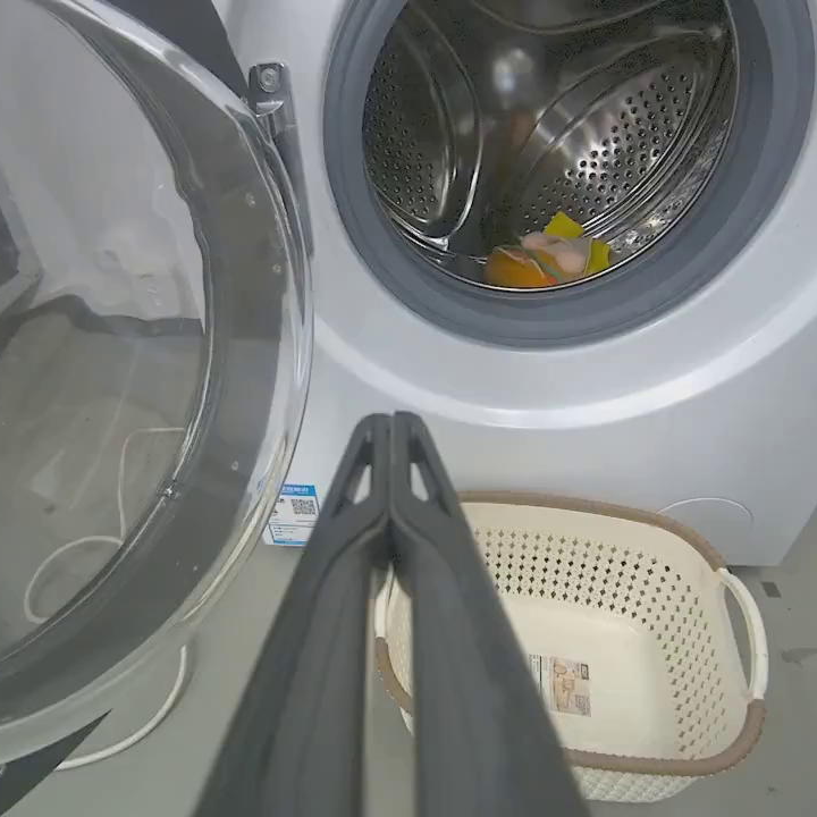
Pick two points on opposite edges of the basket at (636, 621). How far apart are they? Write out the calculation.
Physical span ≈ 24.8 cm
Edge pixels: (586, 502), (701, 776)
Apparent span = sqrt((701 - 586)^2 + (776 - 502)^2) = 297 px
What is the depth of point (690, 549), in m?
0.52
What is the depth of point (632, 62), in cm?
64.5
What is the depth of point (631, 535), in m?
0.56
